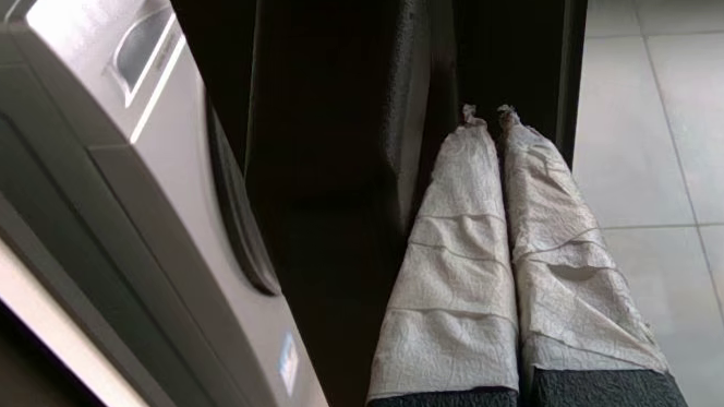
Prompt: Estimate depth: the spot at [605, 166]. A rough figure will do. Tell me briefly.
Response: I'd estimate 145 cm.

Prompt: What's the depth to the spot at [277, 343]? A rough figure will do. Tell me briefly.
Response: It's roughly 97 cm from the lens.

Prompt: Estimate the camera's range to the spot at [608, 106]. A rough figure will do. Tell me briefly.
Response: Somewhere near 155 cm.

